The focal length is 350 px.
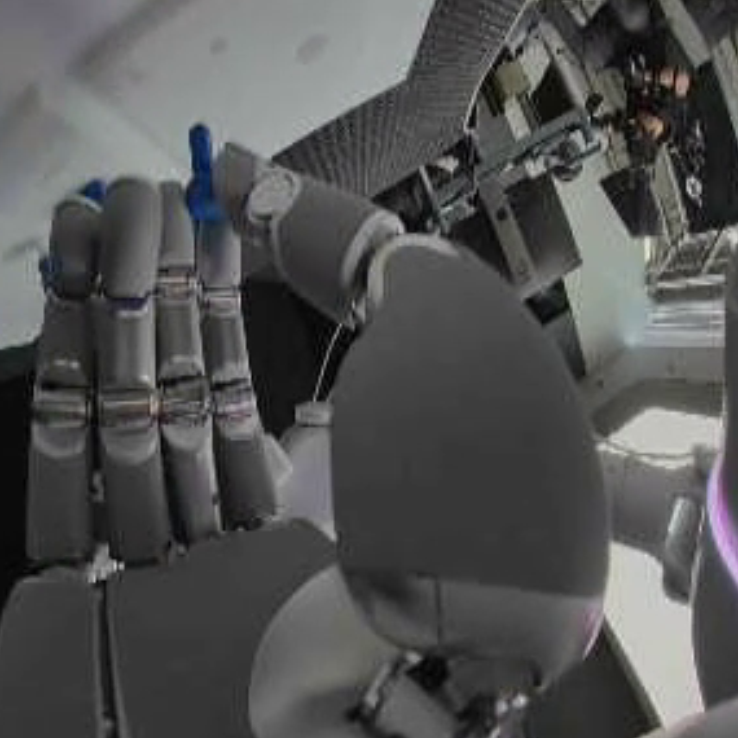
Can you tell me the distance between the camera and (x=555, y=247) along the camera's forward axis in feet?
3.903

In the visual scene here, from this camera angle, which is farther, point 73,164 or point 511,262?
point 511,262

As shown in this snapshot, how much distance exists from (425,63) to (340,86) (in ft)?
0.299

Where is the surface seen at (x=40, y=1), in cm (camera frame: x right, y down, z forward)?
(-7.8, -7.5, 3.9)

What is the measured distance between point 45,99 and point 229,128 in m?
0.103

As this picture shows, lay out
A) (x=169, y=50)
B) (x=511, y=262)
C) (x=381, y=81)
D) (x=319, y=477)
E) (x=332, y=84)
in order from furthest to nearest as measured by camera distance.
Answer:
(x=511, y=262) → (x=319, y=477) → (x=381, y=81) → (x=332, y=84) → (x=169, y=50)

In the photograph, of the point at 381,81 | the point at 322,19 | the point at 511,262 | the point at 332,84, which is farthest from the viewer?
the point at 511,262

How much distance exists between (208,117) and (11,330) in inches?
8.61

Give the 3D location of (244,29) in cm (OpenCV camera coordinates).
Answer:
(-4.2, -10.3, 10.0)

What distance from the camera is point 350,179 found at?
0.429m

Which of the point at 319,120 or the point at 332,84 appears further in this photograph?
the point at 319,120

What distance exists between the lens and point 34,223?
0.108 meters

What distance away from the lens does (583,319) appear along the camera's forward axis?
134.81 inches

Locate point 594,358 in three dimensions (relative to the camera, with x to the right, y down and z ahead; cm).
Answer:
(248.4, -3.3, 350.0)

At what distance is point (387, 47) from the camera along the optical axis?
0.175m

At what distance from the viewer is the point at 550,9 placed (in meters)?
1.848

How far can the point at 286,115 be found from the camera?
0.602 ft

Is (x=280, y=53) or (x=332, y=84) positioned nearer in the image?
(x=280, y=53)

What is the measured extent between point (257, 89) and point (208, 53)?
1.77 inches

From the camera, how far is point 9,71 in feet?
0.150

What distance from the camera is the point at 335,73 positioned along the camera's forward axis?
171mm

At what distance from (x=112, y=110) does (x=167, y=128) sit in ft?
0.110

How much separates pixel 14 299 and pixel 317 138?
249 mm
